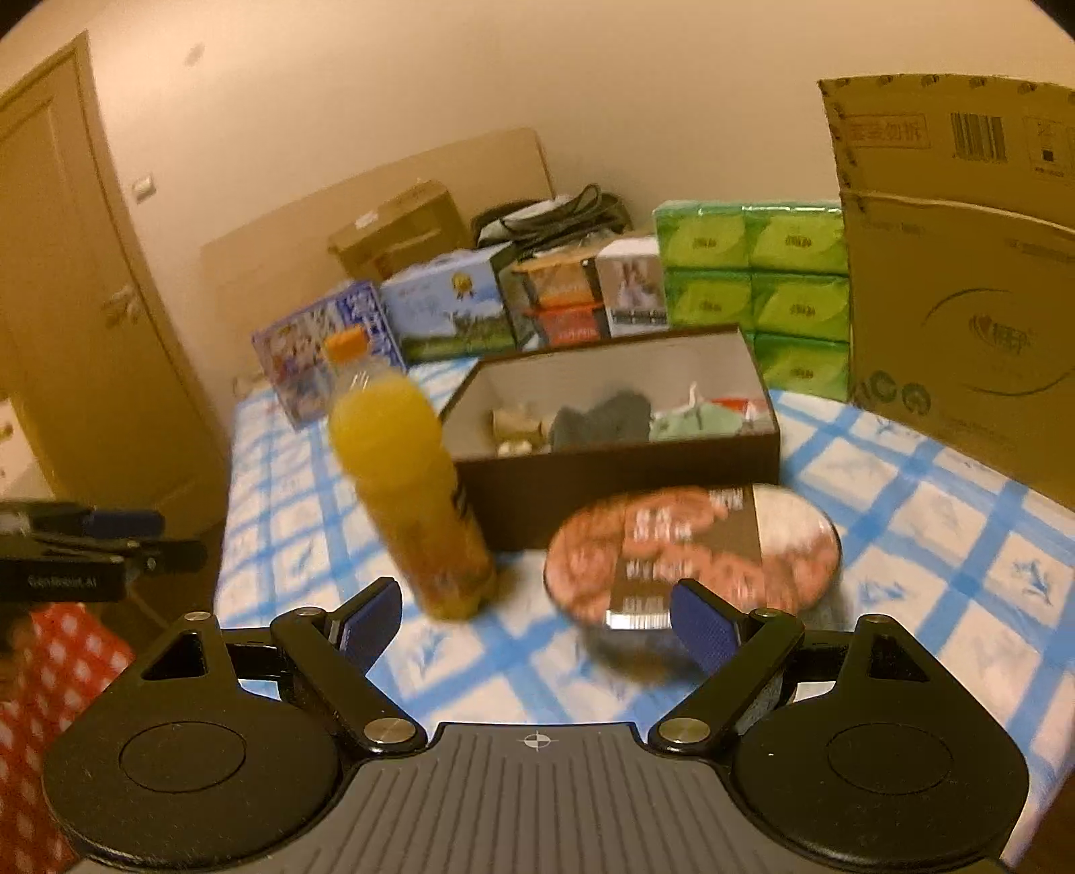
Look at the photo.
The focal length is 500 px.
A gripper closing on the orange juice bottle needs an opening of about eighty-one millimetres.
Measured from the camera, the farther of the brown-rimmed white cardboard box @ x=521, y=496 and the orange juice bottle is the brown-rimmed white cardboard box.
